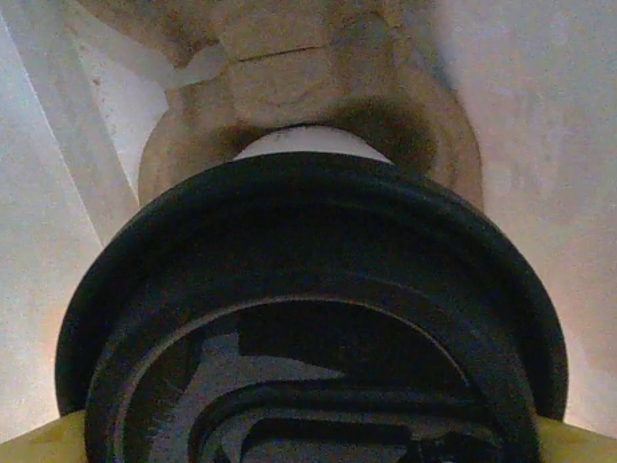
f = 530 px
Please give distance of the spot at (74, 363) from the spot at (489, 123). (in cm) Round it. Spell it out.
seventeen centimetres
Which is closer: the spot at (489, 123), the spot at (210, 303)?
the spot at (210, 303)
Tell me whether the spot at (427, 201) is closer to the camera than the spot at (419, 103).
yep
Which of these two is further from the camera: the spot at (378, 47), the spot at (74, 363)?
the spot at (378, 47)
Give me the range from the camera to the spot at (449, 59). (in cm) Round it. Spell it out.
nineteen centimetres
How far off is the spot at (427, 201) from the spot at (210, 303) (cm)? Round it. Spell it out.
three centimetres
